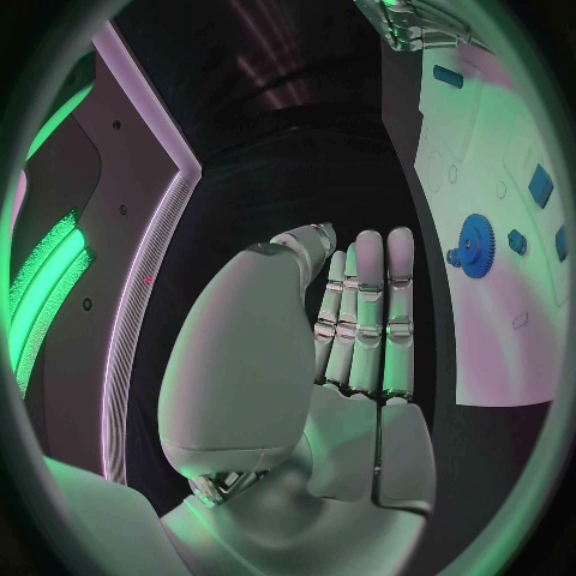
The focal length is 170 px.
<question>If I'm looking through this camera, how far away is point (246,185)?</question>
<answer>Maybe 41.1 inches.</answer>
<question>Guess how far point (215,151) is from the lens.</question>
<answer>It's roughly 53.7 inches from the lens.</answer>
<question>how far away is point (361,207) from the camera in this shot</question>
<answer>Point (361,207) sits about 26.5 inches away.</answer>
